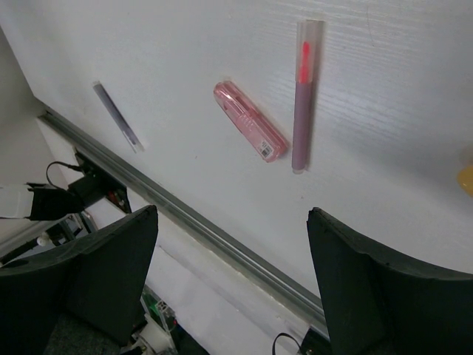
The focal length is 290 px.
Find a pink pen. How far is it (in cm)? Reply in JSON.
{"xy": [307, 27], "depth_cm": 18.5}
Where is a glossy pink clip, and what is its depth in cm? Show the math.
Position in the image: (268, 142)
Opposite edges: (218, 82), (279, 155)
Size in pixels = sqrt((279 - 218)**2 + (155 - 82)**2) = 95 px
Real size ~ 8.4 cm
Depth = focal length * real size / size in pixels = 290 * 8.4 / 95 = 25.6 cm
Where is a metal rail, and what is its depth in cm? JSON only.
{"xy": [293, 295], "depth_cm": 38.4}
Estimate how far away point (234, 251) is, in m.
0.424
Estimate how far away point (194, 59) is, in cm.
27.1
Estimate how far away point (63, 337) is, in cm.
7.5
